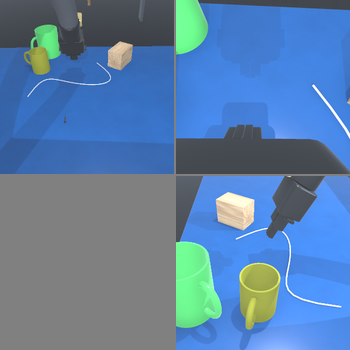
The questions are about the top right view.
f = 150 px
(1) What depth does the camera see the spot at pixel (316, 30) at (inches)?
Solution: 9.6 inches.
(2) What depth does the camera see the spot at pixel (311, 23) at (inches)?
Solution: 9.8 inches.
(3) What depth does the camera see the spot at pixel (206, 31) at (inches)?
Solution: 9.3 inches.
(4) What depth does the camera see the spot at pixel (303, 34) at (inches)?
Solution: 9.5 inches.
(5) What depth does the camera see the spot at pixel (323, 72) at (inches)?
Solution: 8.6 inches.
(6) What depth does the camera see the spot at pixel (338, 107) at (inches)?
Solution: 7.9 inches.
